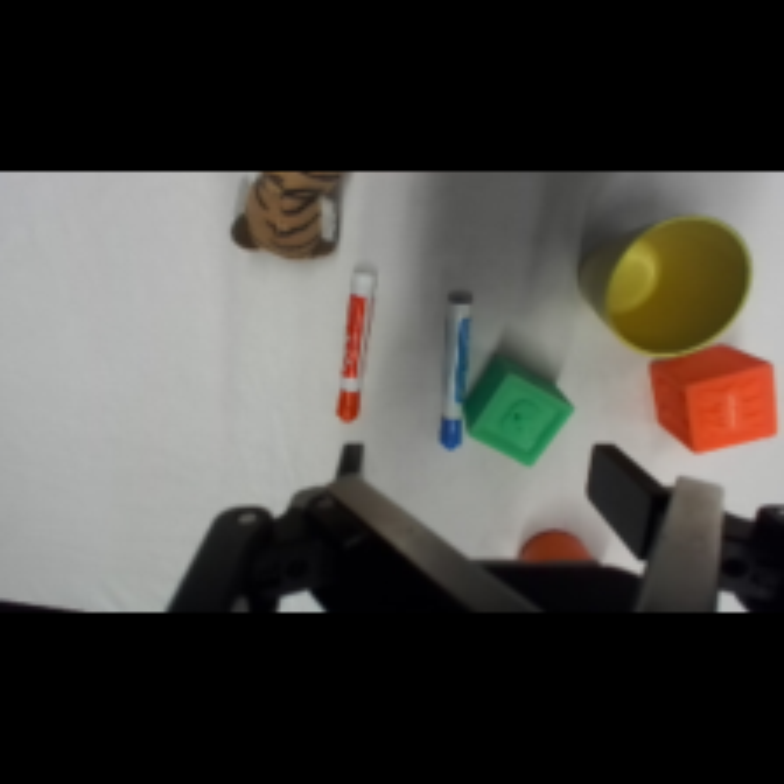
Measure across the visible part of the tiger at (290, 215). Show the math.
Real size ≈ 6.4 cm
Edges: (239, 215), (337, 215)
Size in the image = 337 - 239 = 98 px
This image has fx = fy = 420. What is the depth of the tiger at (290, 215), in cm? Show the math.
Distance from the camera = focal length × real size / size in the image = 420 × 6.4 / 98 = 27.4 cm
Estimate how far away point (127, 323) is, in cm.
35.2
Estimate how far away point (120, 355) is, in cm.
36.2
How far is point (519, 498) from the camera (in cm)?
38.2
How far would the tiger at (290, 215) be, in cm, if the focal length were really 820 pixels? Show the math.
Distance from the camera = focal length × real size / size in the image = 820 × 6.4 / 98 = 53.6 cm
